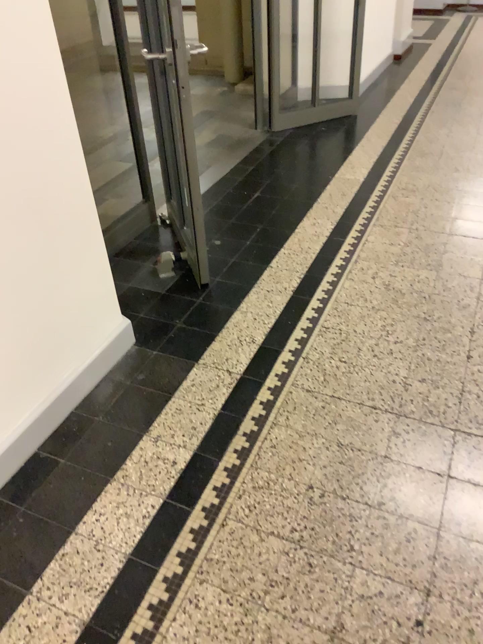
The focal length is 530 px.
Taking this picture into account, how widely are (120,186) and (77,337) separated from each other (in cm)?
204

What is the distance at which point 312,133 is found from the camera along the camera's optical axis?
4453mm

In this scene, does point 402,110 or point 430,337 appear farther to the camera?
point 402,110

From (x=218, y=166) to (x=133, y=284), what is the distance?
161 cm

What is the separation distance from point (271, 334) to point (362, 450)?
704 mm

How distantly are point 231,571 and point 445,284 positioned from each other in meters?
1.70

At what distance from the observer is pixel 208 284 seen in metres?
2.70

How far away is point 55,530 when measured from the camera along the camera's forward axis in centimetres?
164

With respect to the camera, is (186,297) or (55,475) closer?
(55,475)

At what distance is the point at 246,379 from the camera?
2.13 m

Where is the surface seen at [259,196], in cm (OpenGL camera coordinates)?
(12, 78, -352)

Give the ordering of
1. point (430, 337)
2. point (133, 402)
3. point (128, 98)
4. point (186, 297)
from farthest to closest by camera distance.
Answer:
point (128, 98)
point (186, 297)
point (430, 337)
point (133, 402)

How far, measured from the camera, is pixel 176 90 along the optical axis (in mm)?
2137

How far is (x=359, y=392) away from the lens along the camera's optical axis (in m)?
2.04

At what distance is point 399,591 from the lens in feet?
4.72

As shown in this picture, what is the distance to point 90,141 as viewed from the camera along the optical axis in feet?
15.1

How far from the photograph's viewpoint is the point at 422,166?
3.75 m

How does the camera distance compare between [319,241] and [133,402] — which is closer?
[133,402]

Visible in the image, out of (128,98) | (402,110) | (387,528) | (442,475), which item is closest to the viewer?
(387,528)

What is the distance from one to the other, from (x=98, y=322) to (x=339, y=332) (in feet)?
3.35

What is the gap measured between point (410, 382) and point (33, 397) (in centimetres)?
138

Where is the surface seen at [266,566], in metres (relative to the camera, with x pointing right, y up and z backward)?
(0.07, -0.71, -1.51)

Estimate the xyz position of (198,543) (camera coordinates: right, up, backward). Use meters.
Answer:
(-0.12, -0.68, -1.58)
